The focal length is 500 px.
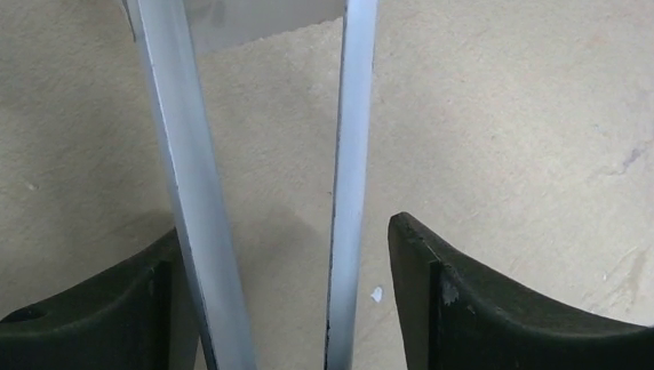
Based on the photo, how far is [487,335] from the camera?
0.071m

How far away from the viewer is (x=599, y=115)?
24.0 cm

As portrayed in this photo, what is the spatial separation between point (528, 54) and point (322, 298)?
13.4 centimetres

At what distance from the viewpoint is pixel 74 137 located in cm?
13.1

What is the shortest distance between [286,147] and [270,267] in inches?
1.60

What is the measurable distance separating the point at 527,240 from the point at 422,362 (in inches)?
5.47

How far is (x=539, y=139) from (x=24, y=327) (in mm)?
210

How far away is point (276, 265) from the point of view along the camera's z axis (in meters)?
0.168

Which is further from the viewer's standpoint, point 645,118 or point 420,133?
point 645,118

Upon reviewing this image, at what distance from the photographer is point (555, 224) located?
235 millimetres

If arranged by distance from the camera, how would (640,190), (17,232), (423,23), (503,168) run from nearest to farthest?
(17,232) < (423,23) < (503,168) < (640,190)

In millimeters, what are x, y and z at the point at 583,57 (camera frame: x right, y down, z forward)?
(117, -58, 228)

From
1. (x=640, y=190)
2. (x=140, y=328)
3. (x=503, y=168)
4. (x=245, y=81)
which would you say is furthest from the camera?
(x=640, y=190)

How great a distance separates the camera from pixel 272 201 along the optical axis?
163mm

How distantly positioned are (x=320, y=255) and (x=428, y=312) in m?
0.076

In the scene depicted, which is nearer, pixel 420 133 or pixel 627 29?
pixel 420 133

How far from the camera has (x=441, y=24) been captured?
7.31 inches

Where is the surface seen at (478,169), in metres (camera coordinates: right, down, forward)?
(0.062, -0.006, 0.206)

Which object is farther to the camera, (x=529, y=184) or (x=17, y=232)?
(x=529, y=184)

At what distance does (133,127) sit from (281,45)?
53 millimetres

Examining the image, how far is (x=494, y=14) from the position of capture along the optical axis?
198mm

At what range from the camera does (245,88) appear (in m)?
0.153

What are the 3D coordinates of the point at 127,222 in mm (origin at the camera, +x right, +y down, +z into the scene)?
(-58, 11, 142)
